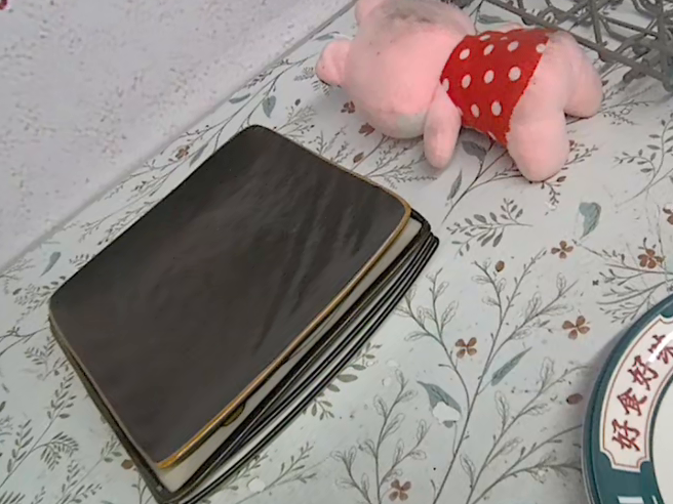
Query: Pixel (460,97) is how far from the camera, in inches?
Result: about 18.5 in
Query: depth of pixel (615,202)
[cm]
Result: about 42.6 cm
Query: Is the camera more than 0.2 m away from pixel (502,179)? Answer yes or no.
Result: yes
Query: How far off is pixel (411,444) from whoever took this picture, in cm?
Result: about 37.8 cm
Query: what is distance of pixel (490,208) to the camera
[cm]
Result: about 46.5 cm
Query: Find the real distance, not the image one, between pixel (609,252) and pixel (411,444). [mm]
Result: about 159 mm
